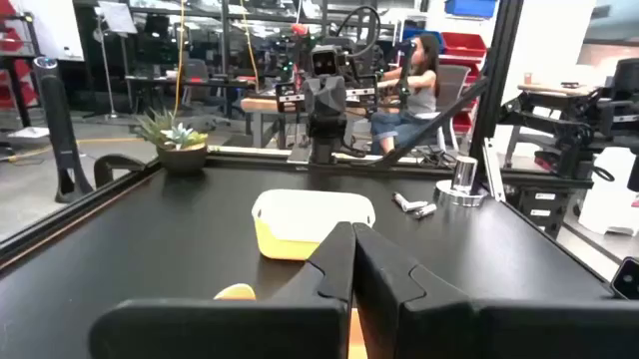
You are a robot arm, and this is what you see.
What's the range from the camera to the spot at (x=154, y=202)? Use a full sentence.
Looking through the camera, the spot at (x=154, y=202) is about 57.2 centimeters away.
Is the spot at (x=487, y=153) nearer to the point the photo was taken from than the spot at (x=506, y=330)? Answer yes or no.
no
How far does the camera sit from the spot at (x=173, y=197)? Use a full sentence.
The range from the camera to the spot at (x=173, y=197) is 59.5 centimeters.
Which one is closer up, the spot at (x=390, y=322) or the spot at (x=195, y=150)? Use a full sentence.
Of the spot at (x=390, y=322) and the spot at (x=195, y=150), the camera is closer to the spot at (x=390, y=322).
